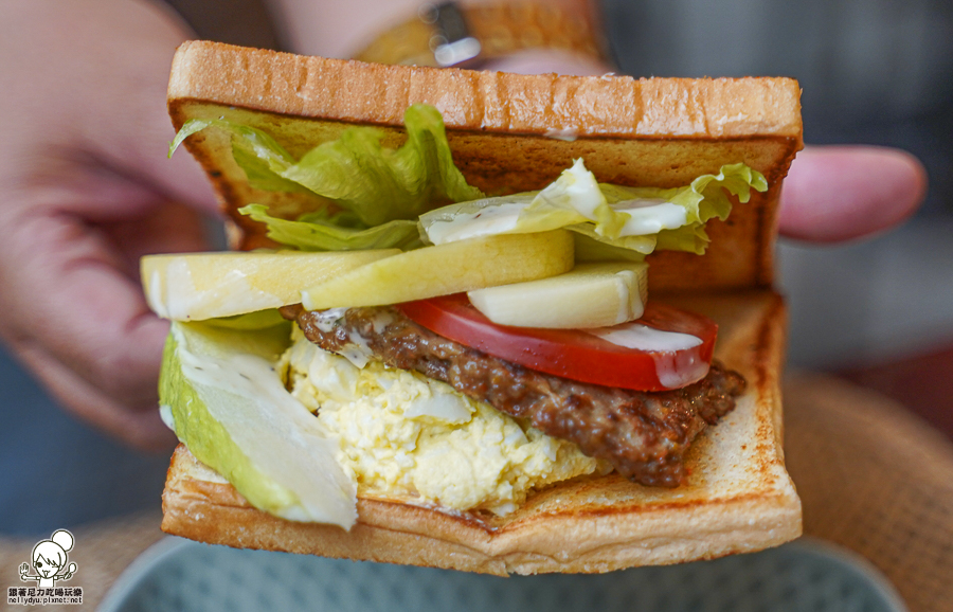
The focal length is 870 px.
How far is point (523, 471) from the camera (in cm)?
16.0
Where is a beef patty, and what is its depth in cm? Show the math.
Position in the image: (539, 394)
Endpoints: (282, 311), (695, 435)
Span in the image = sqrt((695 - 282)**2 + (435 - 311)**2) = 431 px
Physical span ~ 7.7 cm
Depth = focal length * physical span / span in the image = 870 * 7.7 / 431 = 15.5 cm
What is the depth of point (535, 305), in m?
0.154
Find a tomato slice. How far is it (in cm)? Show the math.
Position in the image: (585, 344)
Endpoints: (397, 306), (708, 360)
Span in the image = sqrt((708 - 397)**2 + (360 - 306)**2) = 316 px
Physical span ~ 5.7 cm
Depth = focal length * physical span / span in the image = 870 * 5.7 / 316 = 15.7 cm
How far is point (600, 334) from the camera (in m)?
0.159
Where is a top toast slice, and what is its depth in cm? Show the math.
Position in the image: (511, 135)
Endpoints: (168, 96), (787, 168)
Span in the image = sqrt((787 - 168)**2 + (168 - 96)**2) = 623 px
Physical span ~ 11.0 cm
Depth = focal length * physical span / span in the image = 870 * 11.0 / 623 = 15.4 cm
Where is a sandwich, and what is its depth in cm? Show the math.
Position in the image: (475, 317)
Endpoints: (147, 290), (783, 338)
Span in the image = sqrt((783 - 147)**2 + (338 - 290)**2) = 638 px
Physical span ~ 11.7 cm
Depth = focal length * physical span / span in the image = 870 * 11.7 / 638 = 16.0 cm
